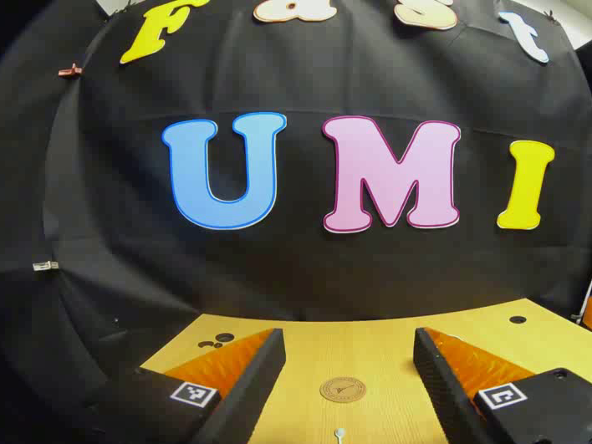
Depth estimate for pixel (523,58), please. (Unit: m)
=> about 0.473 m
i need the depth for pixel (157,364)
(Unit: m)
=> about 0.484 m
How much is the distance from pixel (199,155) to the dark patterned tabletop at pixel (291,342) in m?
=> I can't find the dark patterned tabletop in this picture.
